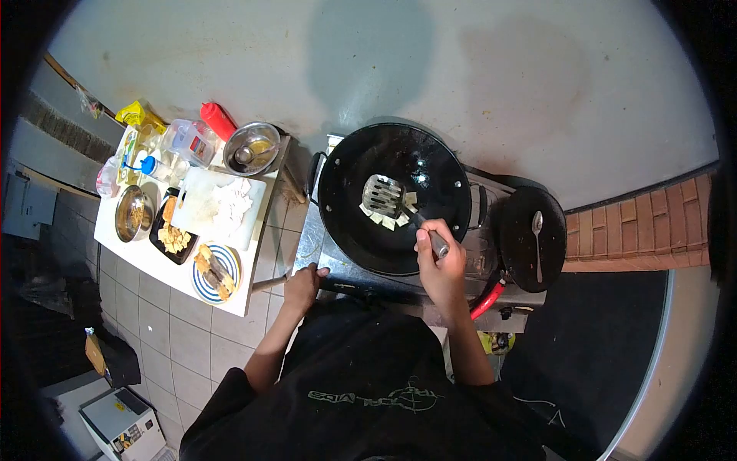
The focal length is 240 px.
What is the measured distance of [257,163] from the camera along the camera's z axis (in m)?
0.68

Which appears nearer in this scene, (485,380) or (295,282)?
(485,380)

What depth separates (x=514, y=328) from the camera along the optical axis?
2.154 feet

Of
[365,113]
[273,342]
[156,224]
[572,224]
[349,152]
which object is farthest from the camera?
[572,224]

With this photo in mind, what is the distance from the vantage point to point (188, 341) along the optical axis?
1.15 metres

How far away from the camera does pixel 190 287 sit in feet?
1.94

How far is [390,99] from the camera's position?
1.490 ft

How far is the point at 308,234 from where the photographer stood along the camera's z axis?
655mm

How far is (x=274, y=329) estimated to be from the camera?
0.40 metres

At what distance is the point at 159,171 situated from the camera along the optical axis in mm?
595

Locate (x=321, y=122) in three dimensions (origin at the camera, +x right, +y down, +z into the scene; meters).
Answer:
(-0.119, -0.293, 0.603)

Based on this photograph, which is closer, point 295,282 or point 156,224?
point 295,282

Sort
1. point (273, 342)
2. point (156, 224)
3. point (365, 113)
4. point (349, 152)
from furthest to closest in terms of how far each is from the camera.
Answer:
point (156, 224) > point (365, 113) > point (349, 152) > point (273, 342)

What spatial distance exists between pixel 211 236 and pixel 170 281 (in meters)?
0.29

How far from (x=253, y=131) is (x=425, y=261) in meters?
0.64

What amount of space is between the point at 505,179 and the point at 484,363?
52.8 cm

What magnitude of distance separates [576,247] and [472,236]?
0.54m

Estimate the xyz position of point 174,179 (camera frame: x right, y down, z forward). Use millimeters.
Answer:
(-690, -174, 640)

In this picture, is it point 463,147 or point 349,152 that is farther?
point 463,147

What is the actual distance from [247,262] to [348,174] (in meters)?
0.41

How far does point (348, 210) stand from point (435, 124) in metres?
0.29

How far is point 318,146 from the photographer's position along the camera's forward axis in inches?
29.33

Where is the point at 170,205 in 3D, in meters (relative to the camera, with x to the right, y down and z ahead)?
(-0.672, -0.078, 0.610)
